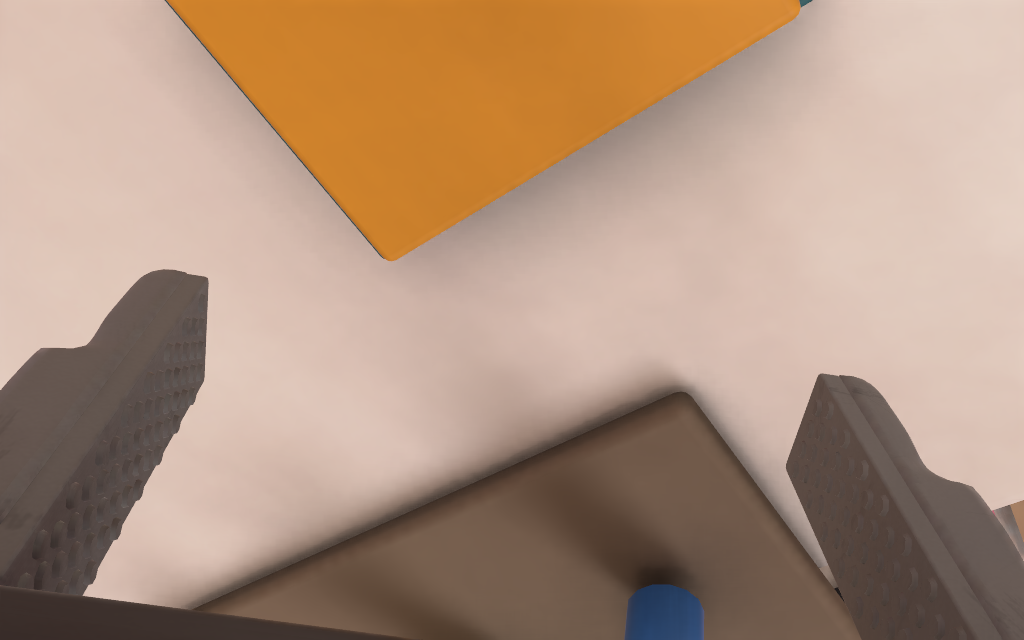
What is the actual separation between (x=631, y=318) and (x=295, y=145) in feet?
0.411

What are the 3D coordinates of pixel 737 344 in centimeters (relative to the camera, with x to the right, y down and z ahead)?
(7.4, 0.8, 31.7)

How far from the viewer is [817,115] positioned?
0.893ft

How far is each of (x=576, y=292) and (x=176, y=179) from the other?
13.6 cm

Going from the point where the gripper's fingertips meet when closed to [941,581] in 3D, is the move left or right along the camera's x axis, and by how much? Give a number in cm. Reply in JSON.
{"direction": "right", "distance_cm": 5.2}

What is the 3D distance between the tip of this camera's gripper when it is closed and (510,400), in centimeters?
18.2

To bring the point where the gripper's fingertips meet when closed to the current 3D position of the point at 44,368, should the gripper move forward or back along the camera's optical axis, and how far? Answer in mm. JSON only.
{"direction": "back", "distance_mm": 42}

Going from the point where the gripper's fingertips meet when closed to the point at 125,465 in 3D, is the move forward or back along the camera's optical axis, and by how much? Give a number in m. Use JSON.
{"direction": "back", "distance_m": 0.039}

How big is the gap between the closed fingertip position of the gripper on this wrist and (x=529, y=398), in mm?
180

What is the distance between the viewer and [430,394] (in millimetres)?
350

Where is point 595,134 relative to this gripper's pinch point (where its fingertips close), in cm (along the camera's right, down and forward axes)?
(2.0, -5.4, 7.1)

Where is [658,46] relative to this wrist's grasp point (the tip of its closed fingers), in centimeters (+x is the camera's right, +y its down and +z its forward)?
(3.3, -7.2, 5.7)

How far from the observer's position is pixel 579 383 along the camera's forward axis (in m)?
0.337

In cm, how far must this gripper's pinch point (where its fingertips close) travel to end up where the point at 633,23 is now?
9.8

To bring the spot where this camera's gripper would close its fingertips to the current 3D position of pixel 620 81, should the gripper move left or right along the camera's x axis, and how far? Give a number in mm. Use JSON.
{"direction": "right", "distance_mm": 25}

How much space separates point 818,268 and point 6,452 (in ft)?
0.801

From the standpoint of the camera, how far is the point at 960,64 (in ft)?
0.848

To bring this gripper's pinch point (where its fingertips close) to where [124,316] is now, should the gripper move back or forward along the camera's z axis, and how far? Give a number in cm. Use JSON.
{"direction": "back", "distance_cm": 2.6}

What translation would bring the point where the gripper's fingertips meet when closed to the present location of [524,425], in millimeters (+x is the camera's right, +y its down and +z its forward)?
(5, 29, 186)

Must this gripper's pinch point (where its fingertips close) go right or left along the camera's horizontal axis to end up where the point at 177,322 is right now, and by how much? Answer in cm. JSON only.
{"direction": "left", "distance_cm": 4.9}
